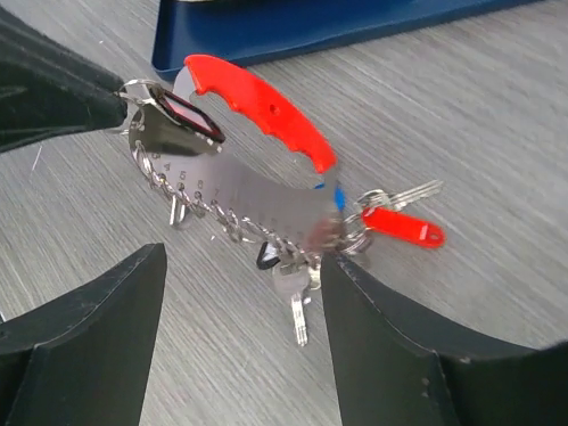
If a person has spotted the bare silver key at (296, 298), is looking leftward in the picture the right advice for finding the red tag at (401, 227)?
No
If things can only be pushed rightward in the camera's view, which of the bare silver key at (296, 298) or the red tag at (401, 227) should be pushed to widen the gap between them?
The red tag
